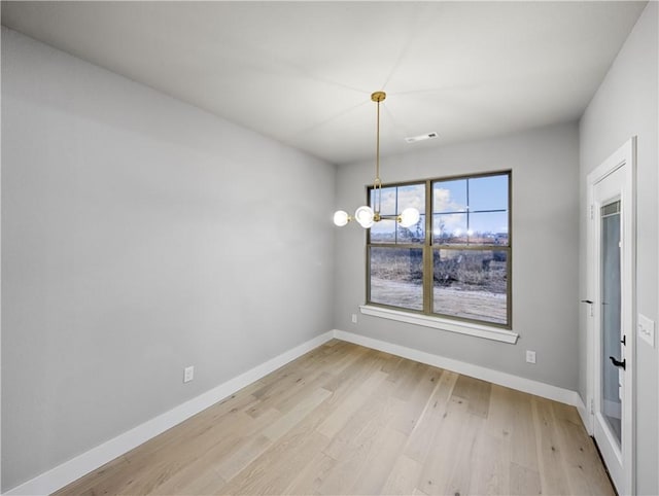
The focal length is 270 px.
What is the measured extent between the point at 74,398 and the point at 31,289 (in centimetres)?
76

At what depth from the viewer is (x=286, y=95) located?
2.19 metres

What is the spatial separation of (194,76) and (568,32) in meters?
2.35

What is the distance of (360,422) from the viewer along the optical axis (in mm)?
2340

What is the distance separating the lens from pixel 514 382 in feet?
9.36

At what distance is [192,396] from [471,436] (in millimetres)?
2388

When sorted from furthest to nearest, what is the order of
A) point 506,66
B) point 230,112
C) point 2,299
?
point 230,112 → point 506,66 → point 2,299

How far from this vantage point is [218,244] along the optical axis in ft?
8.54

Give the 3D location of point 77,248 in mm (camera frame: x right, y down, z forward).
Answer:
(-1646, 3, 1763)

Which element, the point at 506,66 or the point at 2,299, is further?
the point at 506,66

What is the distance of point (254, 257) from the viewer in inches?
117

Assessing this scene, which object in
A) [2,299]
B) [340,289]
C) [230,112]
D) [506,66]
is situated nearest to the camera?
[2,299]

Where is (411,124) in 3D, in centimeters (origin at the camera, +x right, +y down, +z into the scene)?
(82, -124, 269)

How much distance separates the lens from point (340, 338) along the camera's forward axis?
4.18 m

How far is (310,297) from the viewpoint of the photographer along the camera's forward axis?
149 inches

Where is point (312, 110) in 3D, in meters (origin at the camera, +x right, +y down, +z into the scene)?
(-0.15, -1.25, 2.45)

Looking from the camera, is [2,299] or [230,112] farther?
[230,112]

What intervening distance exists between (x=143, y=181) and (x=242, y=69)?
1.12 m

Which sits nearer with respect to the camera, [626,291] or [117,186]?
[626,291]

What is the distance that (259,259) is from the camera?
9.91 feet

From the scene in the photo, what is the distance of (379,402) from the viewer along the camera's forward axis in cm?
262

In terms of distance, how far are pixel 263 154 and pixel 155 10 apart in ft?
5.41

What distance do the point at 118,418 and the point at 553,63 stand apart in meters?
3.85
